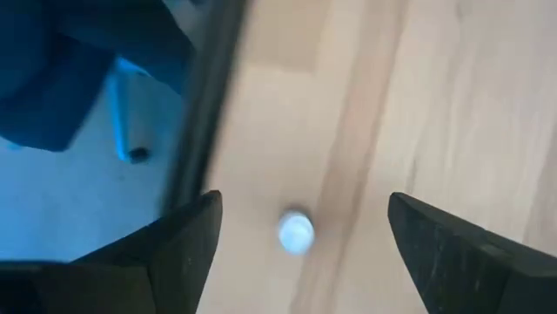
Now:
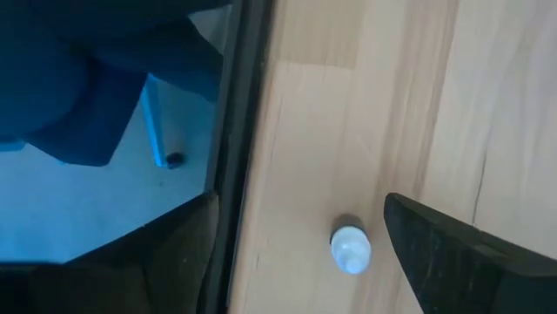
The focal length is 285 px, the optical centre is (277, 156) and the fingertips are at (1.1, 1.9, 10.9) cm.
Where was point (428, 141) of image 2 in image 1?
[371, 143]
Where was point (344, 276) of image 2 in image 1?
[290, 258]
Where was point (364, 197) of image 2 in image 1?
[312, 189]
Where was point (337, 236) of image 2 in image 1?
[286, 223]
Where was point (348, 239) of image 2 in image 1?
[294, 223]
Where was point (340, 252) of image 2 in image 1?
[288, 237]
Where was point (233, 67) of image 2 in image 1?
[205, 65]
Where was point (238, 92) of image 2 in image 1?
[208, 89]
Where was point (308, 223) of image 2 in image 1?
[260, 210]
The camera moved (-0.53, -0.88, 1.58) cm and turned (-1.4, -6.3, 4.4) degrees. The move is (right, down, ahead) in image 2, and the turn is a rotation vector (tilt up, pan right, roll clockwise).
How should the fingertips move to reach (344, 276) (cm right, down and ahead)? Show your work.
Same point in image 1: (290, 258)
Lens distortion: small
Without the rotation = (290, 258) rotated by (1.4, 6.3, -4.4) degrees = (329, 249)
Parallax in y = 249 - 276 = -27 px
Pixels from centre = 249 - 156 = 93 px
Depth = (focal length · move down - pixels from centre · move ahead) / parallax = (285 · (-0.88) - 93 · 1.58) / (-27) = (-250.8 - 146.94) / (-27) = -397.74 / (-27) = 14.7 cm
Right of the camera = (x - centre x) · depth / focal length = (344 - 277) · 14.7 / 285 = 3.5 cm
Down from the camera = (y - centre y) · depth / focal length = (276 - 156) · 14.7 / 285 = 6.2 cm
From the fingertips = (right, down, depth) - fingertips = (3.5, 6.2, 14.7) - (1.1, 1.9, 10.9) = (2.4, 4.3, 3.8) cm
Between the fingers? no
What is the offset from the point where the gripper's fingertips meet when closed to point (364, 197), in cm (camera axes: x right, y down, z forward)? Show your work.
Same point in image 1: (312, 189)
Lens distortion: small
Without the rotation = (312, 189) rotated by (1.4, 6.3, -4.4) degrees = (346, 179)
Parallax in x = 346 - 364 = -18 px
Pixels from centre = 346 - 277 = 69 px
Depth = (focal length · move right - pixels from centre · move ahead) / parallax = (285 · (-0.53) - 69 · 1.58) / (-18) = (-151.05 - 109.02) / (-18) = -260.07 / (-18) = 14.4 cm
Right of the camera = (x - centre x) · depth / focal length = (364 - 277) · 14.4 / 285 = 4.4 cm
Down from the camera = (y - centre y) · depth / focal length = (197 - 156) · 14.4 / 285 = 2.1 cm
From the fingertips = (right, down, depth) - fingertips = (4.4, 2.1, 14.4) - (1.1, 1.9, 10.9) = (3.3, 0.2, 3.5) cm
Between the fingers? no
